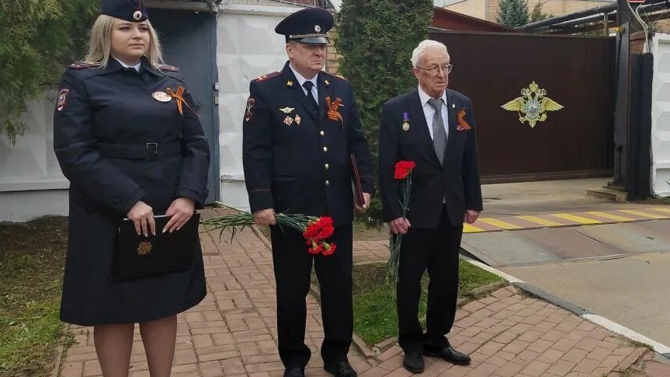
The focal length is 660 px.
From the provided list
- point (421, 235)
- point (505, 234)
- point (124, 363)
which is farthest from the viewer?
point (505, 234)

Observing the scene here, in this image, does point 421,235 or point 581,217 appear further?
point 581,217

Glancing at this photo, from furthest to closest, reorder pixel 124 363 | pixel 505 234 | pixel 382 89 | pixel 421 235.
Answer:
pixel 505 234 > pixel 382 89 > pixel 421 235 > pixel 124 363

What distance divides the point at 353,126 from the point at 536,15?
33.4 m

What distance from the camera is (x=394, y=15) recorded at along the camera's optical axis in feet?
18.3

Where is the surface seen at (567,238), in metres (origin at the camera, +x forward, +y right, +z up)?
(6.87, 2.46, -0.53)

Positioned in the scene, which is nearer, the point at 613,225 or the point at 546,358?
the point at 546,358

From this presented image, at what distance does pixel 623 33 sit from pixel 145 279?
8.38m

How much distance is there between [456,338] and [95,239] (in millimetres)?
2349

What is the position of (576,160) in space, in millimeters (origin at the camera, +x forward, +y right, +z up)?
(9795, 3671, 421)

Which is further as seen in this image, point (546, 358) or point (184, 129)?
point (546, 358)

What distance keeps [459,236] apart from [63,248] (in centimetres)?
422

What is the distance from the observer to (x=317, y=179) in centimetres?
355

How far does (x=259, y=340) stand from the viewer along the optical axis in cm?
431

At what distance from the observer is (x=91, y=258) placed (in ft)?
9.49

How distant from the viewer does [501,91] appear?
29.8 ft

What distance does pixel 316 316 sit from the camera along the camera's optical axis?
4727 mm

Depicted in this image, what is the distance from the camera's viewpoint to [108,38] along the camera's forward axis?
293 cm

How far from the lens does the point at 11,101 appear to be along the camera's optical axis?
6148 millimetres

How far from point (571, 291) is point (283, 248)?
2884 mm

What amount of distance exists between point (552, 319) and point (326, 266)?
6.07 feet

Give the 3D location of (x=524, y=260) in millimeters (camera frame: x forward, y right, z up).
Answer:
(6229, 1808, -683)

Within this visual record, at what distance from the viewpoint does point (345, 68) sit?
5.89m
